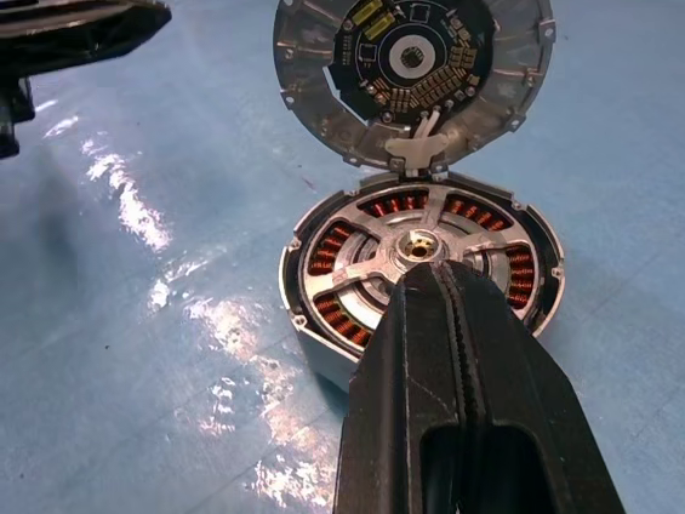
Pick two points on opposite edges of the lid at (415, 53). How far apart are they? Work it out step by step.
True span ≈ 9.4 cm
Opposite edges: (274, 53), (549, 53)
Apparent span = 549 − 274 = 275 px
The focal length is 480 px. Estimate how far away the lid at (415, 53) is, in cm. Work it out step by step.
Depth = focal length × true span / apparent span = 480 × 9.4 / 275 = 16.4 cm
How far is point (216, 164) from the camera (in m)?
0.276
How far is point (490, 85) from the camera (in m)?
0.174
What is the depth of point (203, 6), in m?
0.477
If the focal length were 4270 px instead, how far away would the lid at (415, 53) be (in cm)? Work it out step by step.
Depth = focal length × true span / apparent span = 4270 × 9.4 / 275 = 146.0 cm
